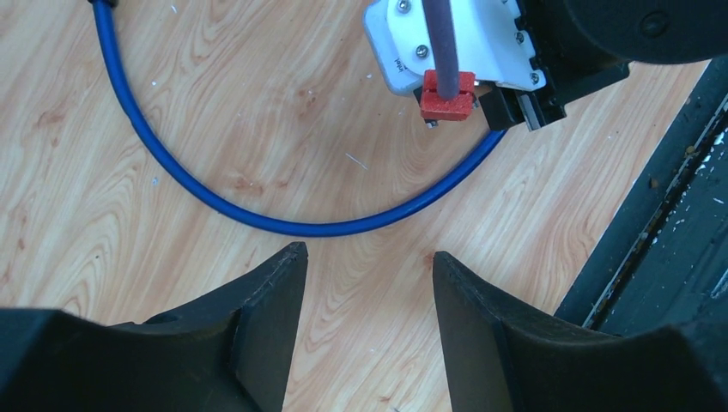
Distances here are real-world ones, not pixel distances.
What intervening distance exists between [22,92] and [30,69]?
0.070 ft

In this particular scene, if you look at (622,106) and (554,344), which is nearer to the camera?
(554,344)

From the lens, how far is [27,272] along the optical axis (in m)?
0.329

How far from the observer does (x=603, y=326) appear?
12.40 inches

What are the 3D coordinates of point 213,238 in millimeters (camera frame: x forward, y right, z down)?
(321, -137, 25)

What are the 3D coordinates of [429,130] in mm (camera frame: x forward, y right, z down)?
(309, 49, -66)

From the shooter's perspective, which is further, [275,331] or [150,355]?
[275,331]

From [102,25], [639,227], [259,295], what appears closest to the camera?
[259,295]

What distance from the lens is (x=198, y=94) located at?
31.4 centimetres

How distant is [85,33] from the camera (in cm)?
31.4

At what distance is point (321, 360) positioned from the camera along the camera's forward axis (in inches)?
12.79

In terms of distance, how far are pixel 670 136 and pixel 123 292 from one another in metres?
0.503

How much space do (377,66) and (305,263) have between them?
20.8 centimetres

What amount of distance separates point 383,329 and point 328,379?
67mm

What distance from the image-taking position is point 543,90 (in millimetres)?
178

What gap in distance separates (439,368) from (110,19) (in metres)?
0.406

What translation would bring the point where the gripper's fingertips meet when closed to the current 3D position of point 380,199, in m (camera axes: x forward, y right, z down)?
(0.165, 0.009, -0.027)

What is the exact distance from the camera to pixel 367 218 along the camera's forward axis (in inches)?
12.13

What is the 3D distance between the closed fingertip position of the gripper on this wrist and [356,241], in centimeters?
16.8

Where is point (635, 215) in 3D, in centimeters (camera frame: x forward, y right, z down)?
(32.6, 23.5, 0.5)

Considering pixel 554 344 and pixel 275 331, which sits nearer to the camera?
pixel 554 344

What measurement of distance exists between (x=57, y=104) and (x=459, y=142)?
349 millimetres

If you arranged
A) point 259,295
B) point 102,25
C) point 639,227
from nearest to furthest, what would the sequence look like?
point 259,295 → point 102,25 → point 639,227

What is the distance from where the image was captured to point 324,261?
1.047ft

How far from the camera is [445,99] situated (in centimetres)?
13.7

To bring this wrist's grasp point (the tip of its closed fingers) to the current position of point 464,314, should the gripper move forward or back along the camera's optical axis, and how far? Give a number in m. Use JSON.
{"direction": "back", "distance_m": 0.050}

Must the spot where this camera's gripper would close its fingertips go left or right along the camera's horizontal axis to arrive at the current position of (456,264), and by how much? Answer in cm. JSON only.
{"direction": "right", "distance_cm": 2.9}
